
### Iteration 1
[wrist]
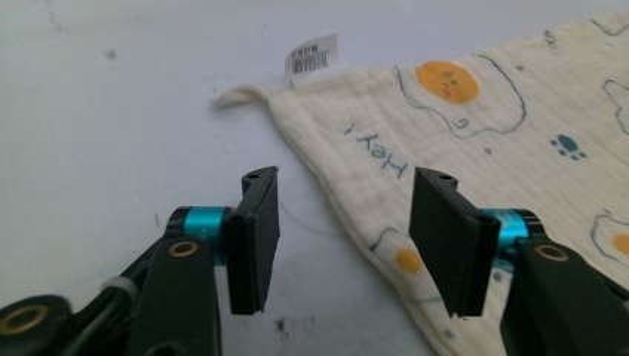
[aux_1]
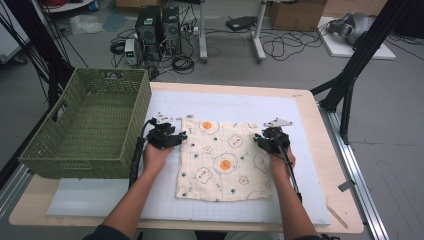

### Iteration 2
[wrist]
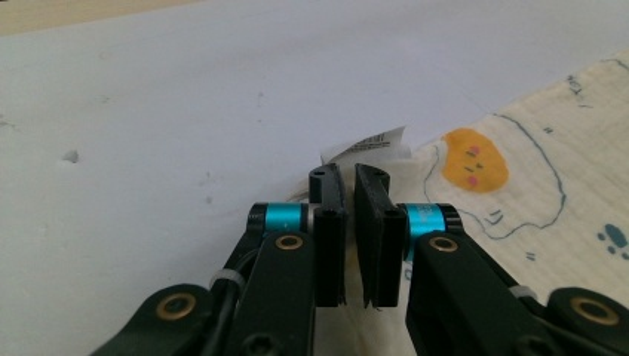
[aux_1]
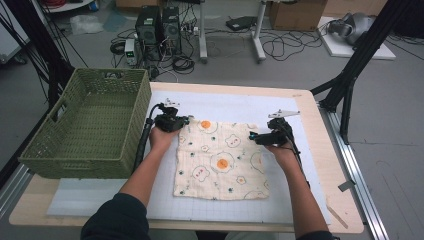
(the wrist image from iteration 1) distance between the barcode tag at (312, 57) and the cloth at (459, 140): 8.8 centimeters
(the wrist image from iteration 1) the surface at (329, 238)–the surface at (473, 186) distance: 6.9 centimeters
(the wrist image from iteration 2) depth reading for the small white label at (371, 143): 13.4 centimeters
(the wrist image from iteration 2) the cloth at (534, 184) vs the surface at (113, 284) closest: the surface at (113, 284)
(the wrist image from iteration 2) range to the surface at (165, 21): 18.7 centimeters
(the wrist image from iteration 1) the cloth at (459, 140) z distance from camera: 15.3 centimeters
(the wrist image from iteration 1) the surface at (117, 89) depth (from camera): 15.2 centimeters
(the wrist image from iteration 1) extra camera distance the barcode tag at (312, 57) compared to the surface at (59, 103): 3.2 centimeters
